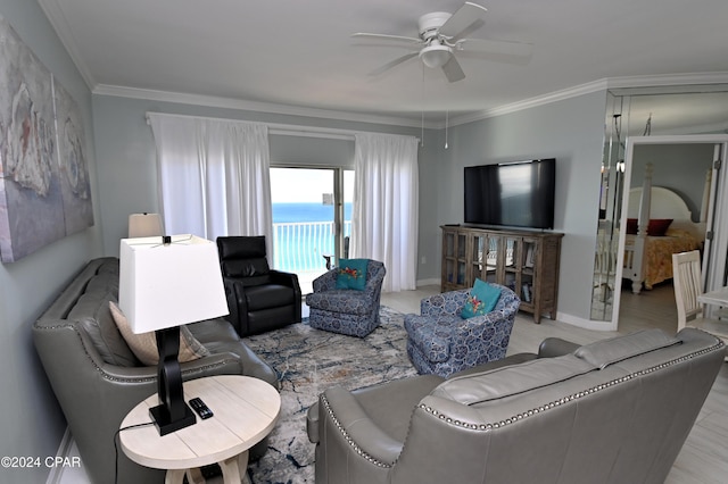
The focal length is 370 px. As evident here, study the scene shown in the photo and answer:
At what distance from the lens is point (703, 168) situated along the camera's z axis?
20.5ft

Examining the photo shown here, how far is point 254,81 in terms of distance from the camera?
383 cm

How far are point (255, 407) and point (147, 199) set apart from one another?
3709mm

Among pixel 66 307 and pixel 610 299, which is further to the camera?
pixel 610 299

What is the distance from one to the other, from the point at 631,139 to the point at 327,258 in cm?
382

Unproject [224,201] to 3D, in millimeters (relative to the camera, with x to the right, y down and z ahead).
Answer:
(-1755, -509, 4625)

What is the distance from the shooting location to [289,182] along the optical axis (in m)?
5.26

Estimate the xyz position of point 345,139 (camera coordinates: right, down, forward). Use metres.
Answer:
(-0.28, -1.53, 5.47)

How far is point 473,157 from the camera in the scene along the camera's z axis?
556 cm

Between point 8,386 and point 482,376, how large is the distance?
1745 millimetres

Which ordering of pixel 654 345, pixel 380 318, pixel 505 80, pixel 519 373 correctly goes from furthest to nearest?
pixel 380 318
pixel 505 80
pixel 654 345
pixel 519 373

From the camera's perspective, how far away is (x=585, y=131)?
4078 mm

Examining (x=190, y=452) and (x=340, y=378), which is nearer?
(x=190, y=452)

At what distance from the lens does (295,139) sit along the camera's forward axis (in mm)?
5125

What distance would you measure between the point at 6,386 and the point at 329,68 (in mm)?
3158

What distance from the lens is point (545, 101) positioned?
4.44m

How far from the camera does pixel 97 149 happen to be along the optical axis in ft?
13.2

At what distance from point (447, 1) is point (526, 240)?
294cm

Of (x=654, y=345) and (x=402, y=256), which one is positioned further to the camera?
(x=402, y=256)

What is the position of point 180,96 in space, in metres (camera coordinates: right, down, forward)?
(-2.16, -1.71, 4.31)

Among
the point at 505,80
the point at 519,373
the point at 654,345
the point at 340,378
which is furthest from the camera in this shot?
the point at 505,80

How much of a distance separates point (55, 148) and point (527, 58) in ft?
11.1

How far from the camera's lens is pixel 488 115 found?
5.22 metres
